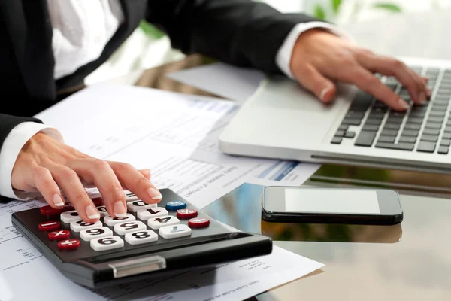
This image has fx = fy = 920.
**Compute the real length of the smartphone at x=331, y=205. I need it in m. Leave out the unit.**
0.109

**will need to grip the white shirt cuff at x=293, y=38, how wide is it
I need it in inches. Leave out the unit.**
2.9

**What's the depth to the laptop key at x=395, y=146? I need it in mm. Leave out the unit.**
800

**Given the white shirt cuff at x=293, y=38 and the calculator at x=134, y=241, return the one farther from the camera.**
white shirt cuff

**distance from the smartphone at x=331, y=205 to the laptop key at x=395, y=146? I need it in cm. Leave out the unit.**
11.9

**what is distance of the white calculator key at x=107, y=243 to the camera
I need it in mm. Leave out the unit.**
633

